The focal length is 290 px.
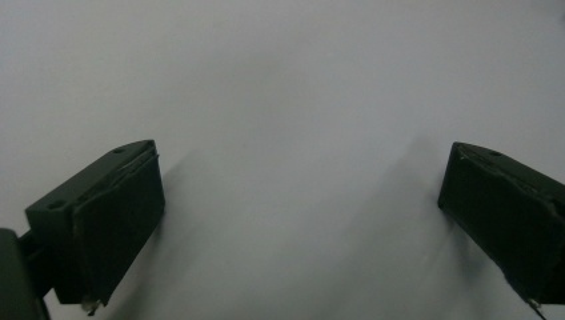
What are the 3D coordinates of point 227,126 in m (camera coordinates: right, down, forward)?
(-0.021, -0.013, 0.109)

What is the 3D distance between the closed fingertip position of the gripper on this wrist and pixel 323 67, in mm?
42

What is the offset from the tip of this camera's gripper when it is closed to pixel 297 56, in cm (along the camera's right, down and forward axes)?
(-0.3, -4.6, 1.1)

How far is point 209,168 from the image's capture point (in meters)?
0.102

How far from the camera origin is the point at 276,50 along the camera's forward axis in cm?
12.3

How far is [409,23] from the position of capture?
0.428 feet

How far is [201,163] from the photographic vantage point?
0.103 metres

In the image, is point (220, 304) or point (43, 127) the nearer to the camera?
point (220, 304)

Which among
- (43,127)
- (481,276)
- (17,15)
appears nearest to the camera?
(481,276)

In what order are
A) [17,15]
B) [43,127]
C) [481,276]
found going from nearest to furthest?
[481,276] → [43,127] → [17,15]

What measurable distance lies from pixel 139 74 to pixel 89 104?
2.2 cm

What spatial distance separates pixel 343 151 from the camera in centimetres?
10.6

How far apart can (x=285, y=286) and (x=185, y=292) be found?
0.030 m

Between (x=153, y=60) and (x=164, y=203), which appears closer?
(x=164, y=203)

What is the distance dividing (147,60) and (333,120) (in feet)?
0.266

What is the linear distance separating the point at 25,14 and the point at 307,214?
0.497 feet

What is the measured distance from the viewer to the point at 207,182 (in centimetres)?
10.0

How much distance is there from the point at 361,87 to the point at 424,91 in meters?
0.026

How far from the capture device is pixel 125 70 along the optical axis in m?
0.118

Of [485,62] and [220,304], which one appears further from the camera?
[485,62]

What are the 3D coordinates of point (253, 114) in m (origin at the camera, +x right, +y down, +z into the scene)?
(-0.011, -0.018, 0.111)

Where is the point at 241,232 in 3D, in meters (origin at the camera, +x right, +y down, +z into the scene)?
(-0.013, 0.024, 0.094)

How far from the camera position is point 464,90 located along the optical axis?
0.118 meters

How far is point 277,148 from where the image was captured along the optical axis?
0.106 m

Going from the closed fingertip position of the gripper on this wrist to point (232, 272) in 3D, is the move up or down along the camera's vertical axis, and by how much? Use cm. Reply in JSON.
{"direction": "down", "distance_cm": 3.3}

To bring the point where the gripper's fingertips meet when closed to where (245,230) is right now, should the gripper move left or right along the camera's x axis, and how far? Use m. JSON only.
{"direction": "left", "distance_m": 0.022}

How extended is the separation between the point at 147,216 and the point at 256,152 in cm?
4.3
